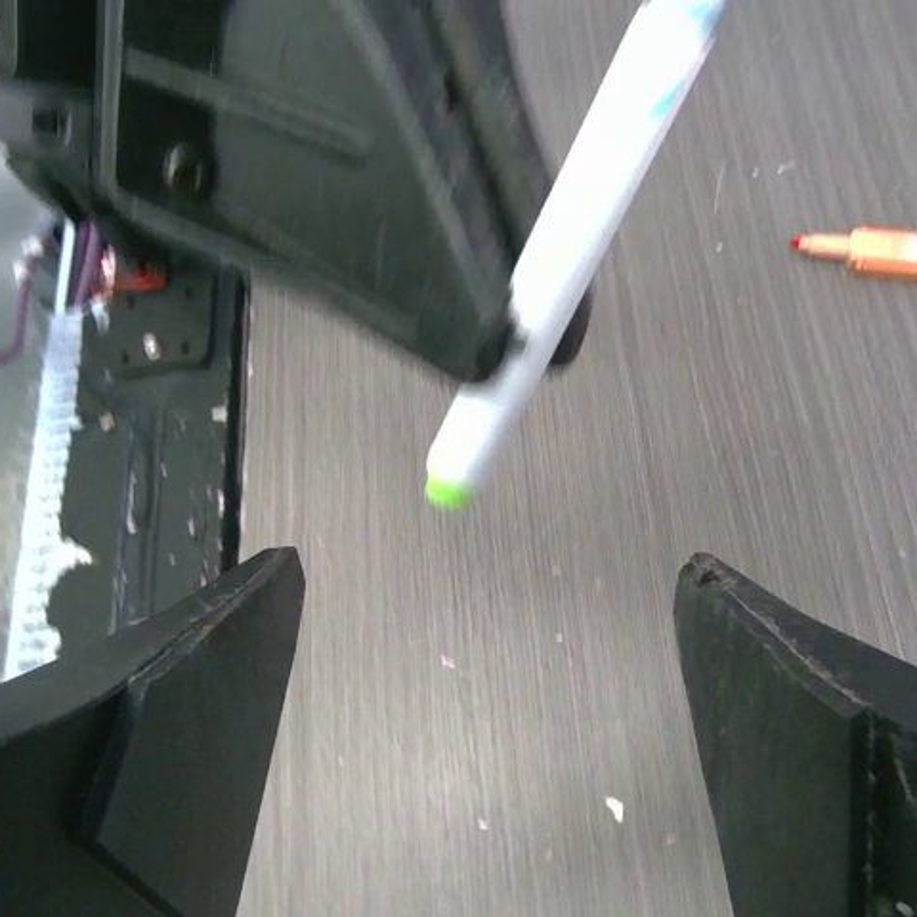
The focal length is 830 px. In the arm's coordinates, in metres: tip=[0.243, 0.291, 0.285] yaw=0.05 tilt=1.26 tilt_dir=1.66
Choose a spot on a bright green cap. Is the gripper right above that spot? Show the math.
Bright green cap: pixel (449, 495)
Going straight down, the gripper lands at: (481, 568)
Gap right in the image ≈ -0.001 m
Gap up in the image ≈ 0.004 m
Image right, in the arm's axes = (cos(yaw), sin(yaw)) = (cos(0.05), sin(0.05)) = (0.999, 0.050)
Image up, in the arm's axes = (-sin(yaw), cos(yaw)) = (-0.050, 0.999)
Move = gap right × image right + gap up × image up = -0.001 × (0.999, 0.050) + 0.004 × (-0.050, 0.999) = (-0.001, 0.004) m
New position = tip + move = (0.243, 0.291) + (-0.001, 0.004) = (0.242, 0.295) m
Distance to move = √((-0.001)² + 0.004²) = 0.004 m
Lined up (within 0.02 m)? 0.004 < 0.02, so yes
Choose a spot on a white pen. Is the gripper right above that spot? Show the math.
White pen: pixel (661, 48)
Going straight down, the gripper lands at: (481, 568)
Gap right in the image ≈ 0.030 m
Gap up in the image ≈ 0.034 m
Image right, in the arm's axes = (cos(yaw), sin(yaw)) = (cos(0.05), sin(0.05)) = (0.999, 0.050)
Image up, in the arm's axes = (-sin(yaw), cos(yaw)) = (-0.050, 0.999)
Move = gap right × image right + gap up × image up = 0.030 × (0.999, 0.050) + 0.034 × (-0.050, 0.999) = (0.028, 0.035) m
New position = tip + move = (0.243, 0.291) + (0.028, 0.035) = (0.271, 0.326) m
Distance to move = √(0.028² + 0.035²) = 0.045 m
Lined up (within 0.02 m)? 0.045 ≥ 0.02, so no
